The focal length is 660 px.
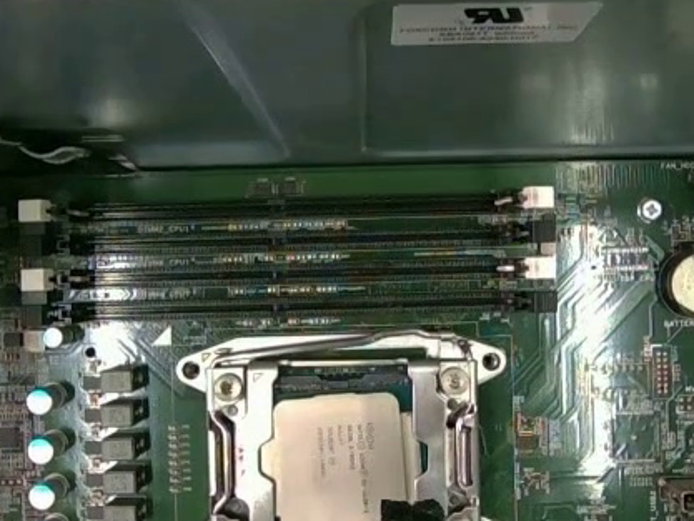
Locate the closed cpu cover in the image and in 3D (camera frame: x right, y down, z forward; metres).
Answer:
(445, 435), at (0.030, 0.053, 0.199)

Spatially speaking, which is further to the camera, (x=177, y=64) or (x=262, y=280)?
(x=262, y=280)

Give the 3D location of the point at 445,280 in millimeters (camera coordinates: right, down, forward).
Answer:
(31, 6, 205)

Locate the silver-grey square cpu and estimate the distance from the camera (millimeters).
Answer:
[351, 445], 198 millimeters

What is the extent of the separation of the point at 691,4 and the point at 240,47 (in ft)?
0.23

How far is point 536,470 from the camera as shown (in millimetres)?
205

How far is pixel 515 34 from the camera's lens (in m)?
0.10

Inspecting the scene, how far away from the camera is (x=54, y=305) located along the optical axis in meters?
0.20

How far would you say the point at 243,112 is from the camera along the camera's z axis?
0.501 ft

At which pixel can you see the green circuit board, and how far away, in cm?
[609,362], 20.5 cm

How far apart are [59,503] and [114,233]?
8.7 cm

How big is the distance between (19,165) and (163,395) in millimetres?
82

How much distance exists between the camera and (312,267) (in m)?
0.21

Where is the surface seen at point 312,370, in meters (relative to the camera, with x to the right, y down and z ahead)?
(-0.011, 0.034, 0.204)

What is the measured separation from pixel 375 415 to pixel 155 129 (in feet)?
0.34

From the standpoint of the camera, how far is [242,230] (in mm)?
208

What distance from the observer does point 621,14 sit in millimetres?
95

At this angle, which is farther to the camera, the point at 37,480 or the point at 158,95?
the point at 37,480

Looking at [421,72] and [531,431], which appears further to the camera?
[531,431]

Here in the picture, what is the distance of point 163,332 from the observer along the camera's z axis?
0.686 feet
